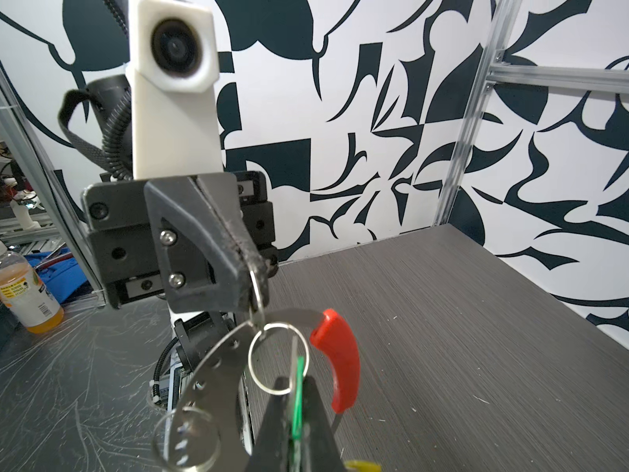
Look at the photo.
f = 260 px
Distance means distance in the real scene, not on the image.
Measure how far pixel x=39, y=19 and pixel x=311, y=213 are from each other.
Roughly 0.623 meters
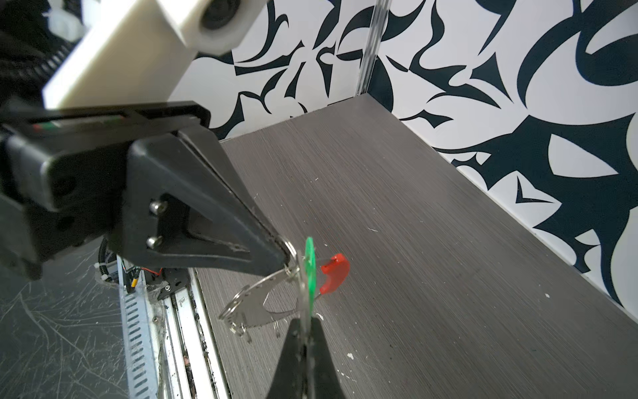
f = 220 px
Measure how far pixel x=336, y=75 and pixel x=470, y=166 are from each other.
Roughly 0.506 meters
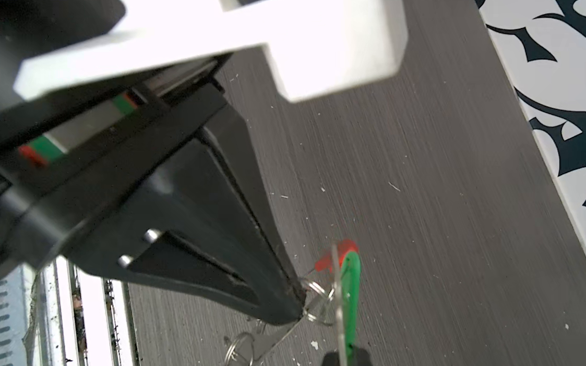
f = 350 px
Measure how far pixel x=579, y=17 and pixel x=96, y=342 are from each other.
Roughly 0.832 meters
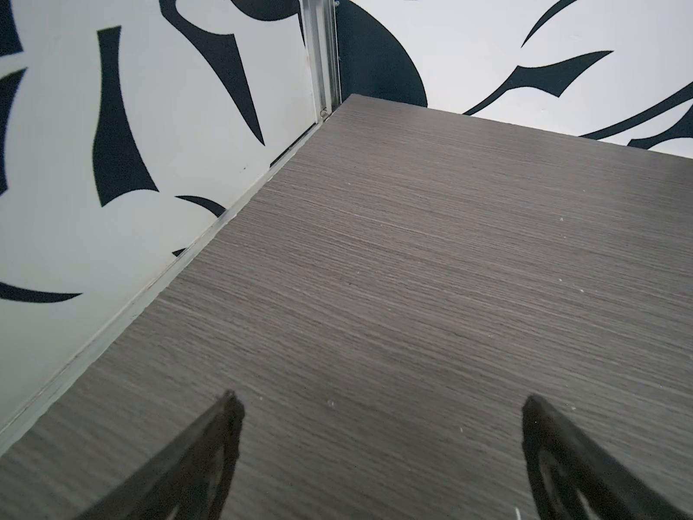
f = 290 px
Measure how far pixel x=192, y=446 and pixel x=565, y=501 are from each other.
Roughly 0.098 meters
